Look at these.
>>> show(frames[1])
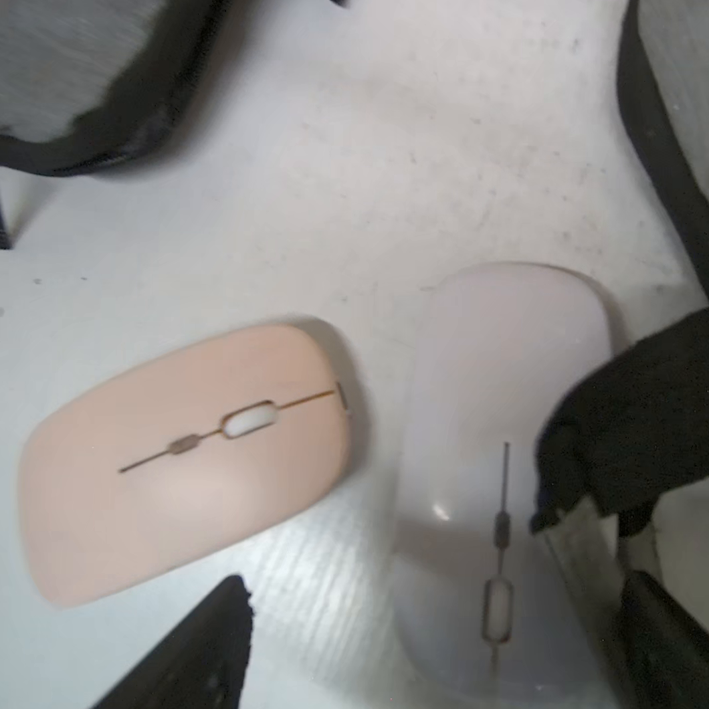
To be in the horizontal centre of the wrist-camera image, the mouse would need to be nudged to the right.
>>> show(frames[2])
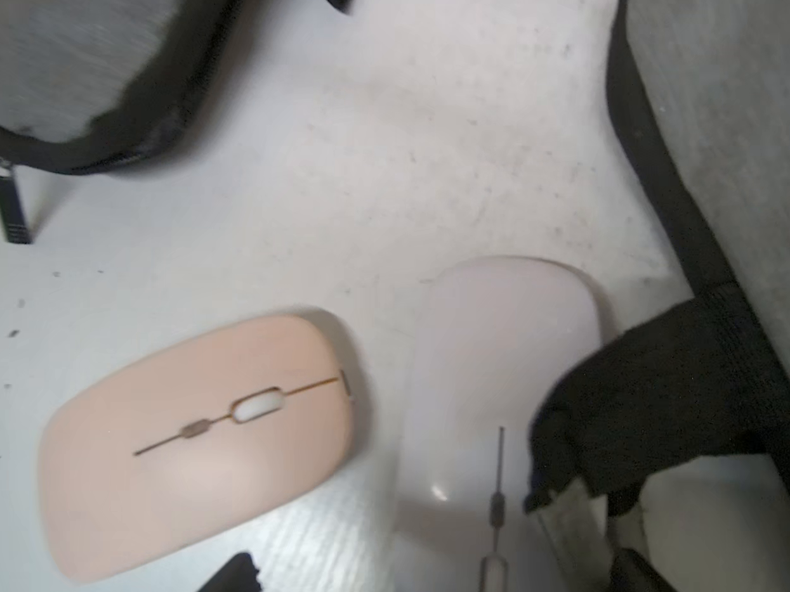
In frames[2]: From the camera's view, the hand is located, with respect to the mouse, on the right.
